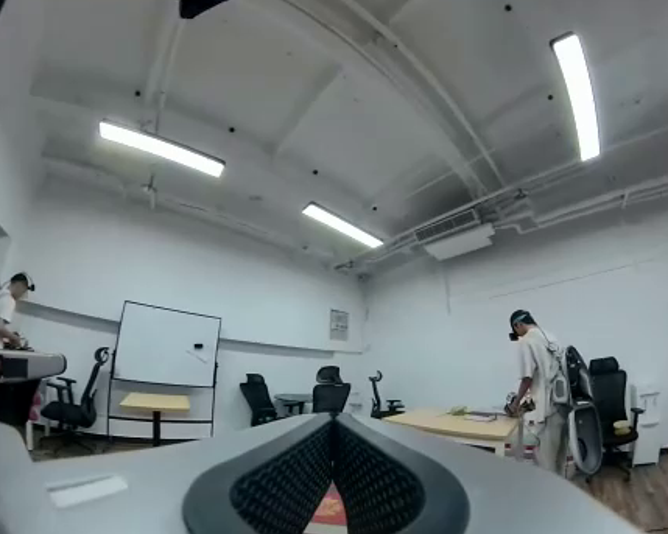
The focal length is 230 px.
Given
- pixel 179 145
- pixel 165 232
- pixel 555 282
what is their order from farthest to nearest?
pixel 165 232, pixel 555 282, pixel 179 145

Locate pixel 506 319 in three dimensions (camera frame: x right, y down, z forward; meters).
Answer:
(2.378, 0.662, 2.725)

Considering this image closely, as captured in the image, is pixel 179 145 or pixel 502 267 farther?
pixel 502 267

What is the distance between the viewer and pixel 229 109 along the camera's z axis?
2143 millimetres

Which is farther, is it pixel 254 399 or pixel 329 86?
pixel 254 399

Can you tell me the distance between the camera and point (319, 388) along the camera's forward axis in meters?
2.168

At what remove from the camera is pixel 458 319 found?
3.281 metres

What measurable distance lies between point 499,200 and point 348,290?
3.115 metres

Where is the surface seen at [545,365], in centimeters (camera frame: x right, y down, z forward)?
(155.8, 66.3, 126.1)

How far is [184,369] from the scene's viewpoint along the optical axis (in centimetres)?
242.7

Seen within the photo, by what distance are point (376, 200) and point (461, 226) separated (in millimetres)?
1254

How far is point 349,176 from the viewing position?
3.031 meters

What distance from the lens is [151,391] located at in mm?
2166

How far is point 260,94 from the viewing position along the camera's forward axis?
6.696 ft

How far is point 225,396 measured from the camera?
2758 mm

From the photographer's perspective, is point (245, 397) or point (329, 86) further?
point (245, 397)

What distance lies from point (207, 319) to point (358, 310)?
2957 millimetres

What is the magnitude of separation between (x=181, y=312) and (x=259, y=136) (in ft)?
7.545

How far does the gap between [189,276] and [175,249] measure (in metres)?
0.426

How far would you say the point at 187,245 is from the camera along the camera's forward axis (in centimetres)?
307.1

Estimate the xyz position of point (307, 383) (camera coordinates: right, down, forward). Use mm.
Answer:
(-456, 1951, 3613)

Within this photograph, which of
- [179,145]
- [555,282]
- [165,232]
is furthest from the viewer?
[165,232]

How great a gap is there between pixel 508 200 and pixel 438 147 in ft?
3.817
